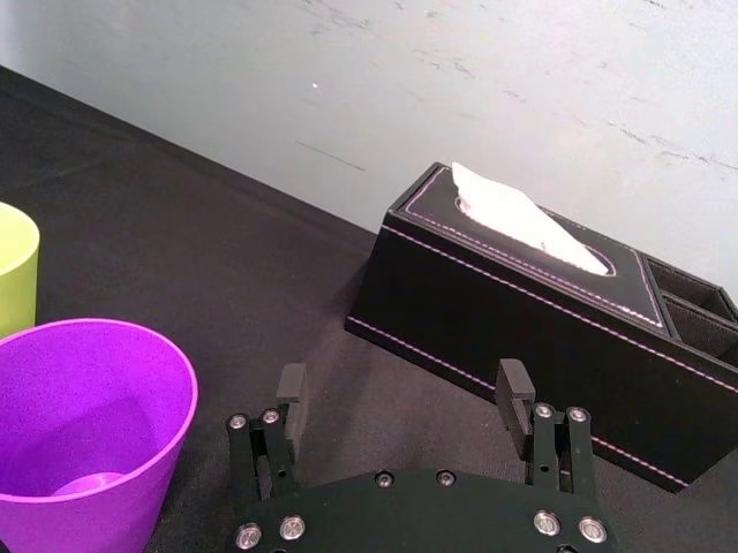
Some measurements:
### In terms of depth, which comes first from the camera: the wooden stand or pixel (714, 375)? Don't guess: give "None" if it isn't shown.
None

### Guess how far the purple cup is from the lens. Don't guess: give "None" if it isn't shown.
The camera is 173 millimetres from the purple cup.

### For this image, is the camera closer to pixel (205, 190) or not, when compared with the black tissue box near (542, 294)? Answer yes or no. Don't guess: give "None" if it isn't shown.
No.

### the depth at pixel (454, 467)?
252 millimetres from the camera.

